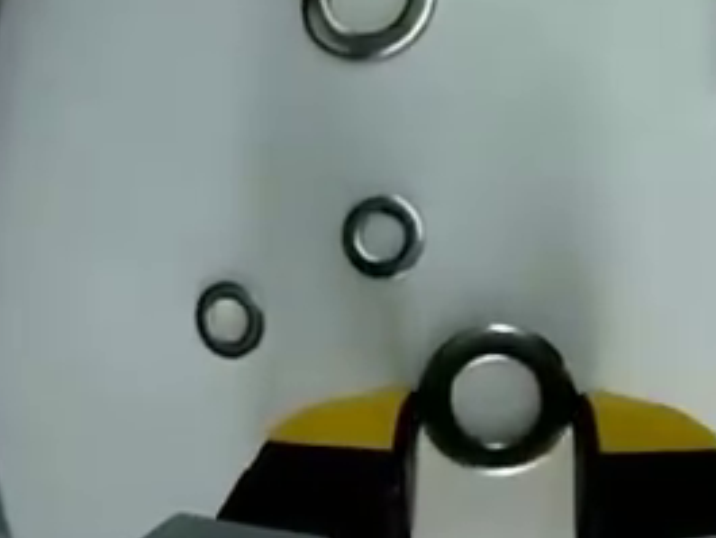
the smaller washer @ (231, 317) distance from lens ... 14 cm
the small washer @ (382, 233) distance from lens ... 13 cm
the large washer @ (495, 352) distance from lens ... 13 cm
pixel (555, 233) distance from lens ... 12 cm
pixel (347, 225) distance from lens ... 14 cm
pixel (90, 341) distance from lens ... 15 cm
